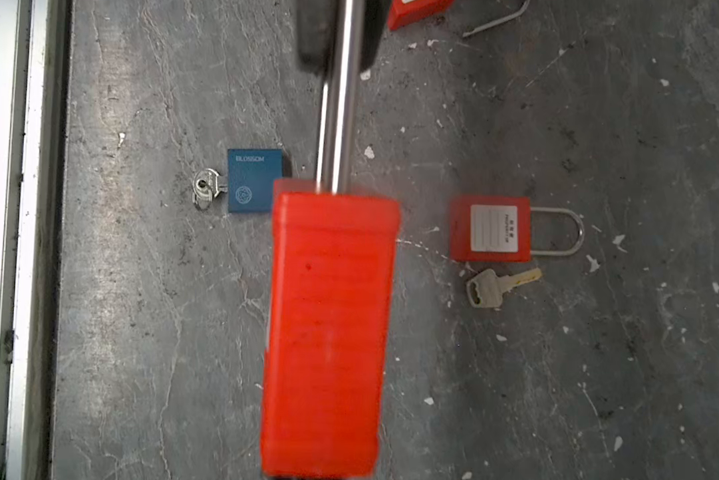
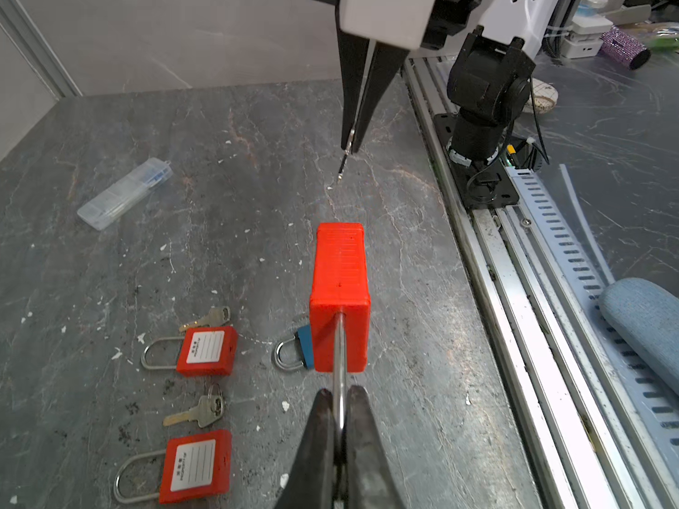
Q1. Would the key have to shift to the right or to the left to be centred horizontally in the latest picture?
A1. Right.

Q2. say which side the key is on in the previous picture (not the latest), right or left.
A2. Right.

